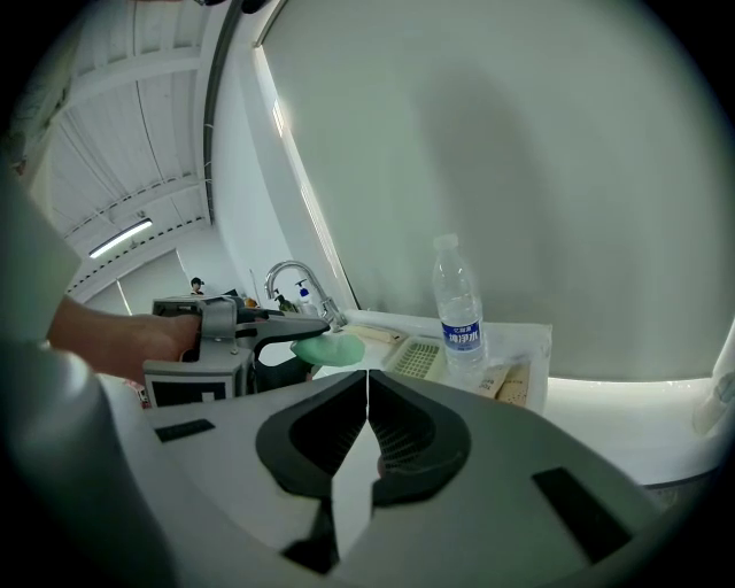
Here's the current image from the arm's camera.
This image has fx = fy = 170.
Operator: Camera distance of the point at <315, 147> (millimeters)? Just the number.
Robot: 596
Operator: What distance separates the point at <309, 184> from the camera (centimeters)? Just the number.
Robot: 72.9
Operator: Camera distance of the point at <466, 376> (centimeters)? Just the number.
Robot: 23.6
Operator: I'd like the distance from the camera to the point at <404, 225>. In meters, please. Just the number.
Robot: 0.527
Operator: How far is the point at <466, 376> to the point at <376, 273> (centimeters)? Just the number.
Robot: 53.7
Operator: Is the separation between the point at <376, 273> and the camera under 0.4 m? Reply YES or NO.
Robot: NO
